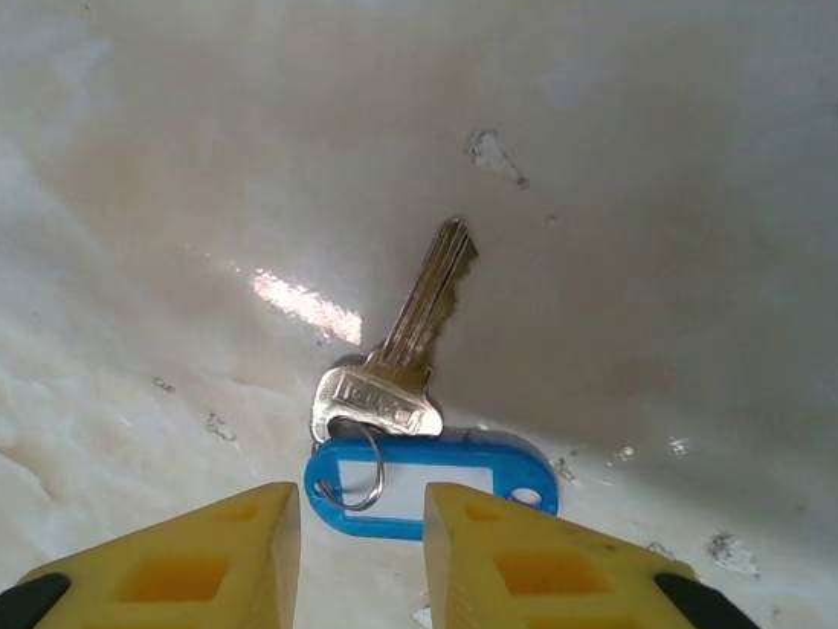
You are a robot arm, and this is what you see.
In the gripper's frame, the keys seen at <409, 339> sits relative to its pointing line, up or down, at 15 mm up.
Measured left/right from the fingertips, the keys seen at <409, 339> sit 9 mm to the right.
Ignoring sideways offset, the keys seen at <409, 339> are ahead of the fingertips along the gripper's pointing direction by 27 mm.
